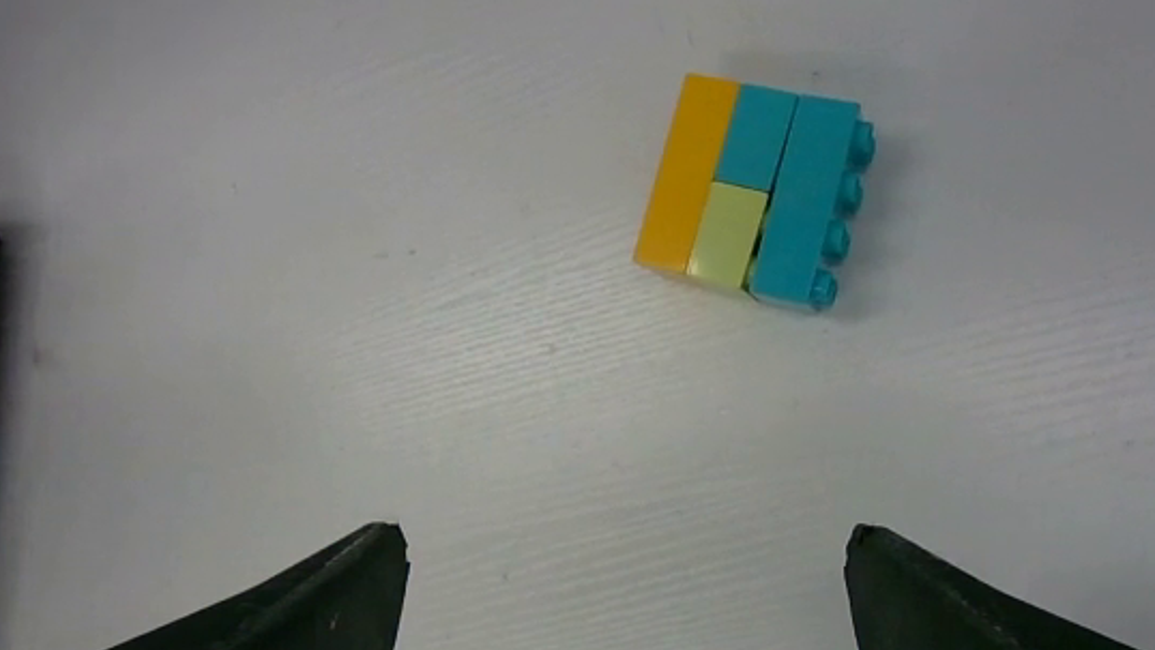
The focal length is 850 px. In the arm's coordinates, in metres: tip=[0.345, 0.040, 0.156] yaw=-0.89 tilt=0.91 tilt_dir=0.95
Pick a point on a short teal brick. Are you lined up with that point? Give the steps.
Short teal brick: pixel (761, 123)
Going straight down, the gripper lands at: (771, 490)
Offset right in the picture: about 0.003 m
Offset up in the picture: about 0.117 m
Picture right, in the arm's axes = (cos(yaw), sin(yaw)) = (cos(-0.89), sin(-0.89)) = (0.629, -0.777)
Picture up, in the arm's axes = (-sin(yaw), cos(yaw)) = (0.777, 0.629)
Move = offset right * picture right + offset up * picture up = 0.003 * (0.629, -0.777) + 0.117 * (0.777, 0.629) = (0.093, 0.071) m
New position = tip + move = (0.345, 0.040) + (0.093, 0.071) = (0.438, 0.111) m
Distance to move = sqrt(0.093^2 + 0.071^2) = 0.117 m
Lined up (within 0.02 m)? 0.117 >= 0.02, so no
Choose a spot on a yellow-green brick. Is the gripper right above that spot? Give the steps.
Yellow-green brick: pixel (730, 219)
Going straight down, the gripper lands at: (771, 490)
Offset right in the picture: about -0.007 m
Offset up in the picture: about 0.087 m
Picture right, in the arm's axes = (cos(yaw), sin(yaw)) = (cos(-0.89), sin(-0.89)) = (0.629, -0.777)
Picture up, in the arm's axes = (-sin(yaw), cos(yaw)) = (0.777, 0.629)
Move = offset right * picture right + offset up * picture up = -0.007 * (0.629, -0.777) + 0.087 * (0.777, 0.629) = (0.063, 0.060) m
New position = tip + move = (0.345, 0.040) + (0.063, 0.060) = (0.408, 0.100) m
Distance to move = sqrt(0.063^2 + 0.060^2) = 0.087 m
Lined up (within 0.02 m)? 0.087 >= 0.02, so no
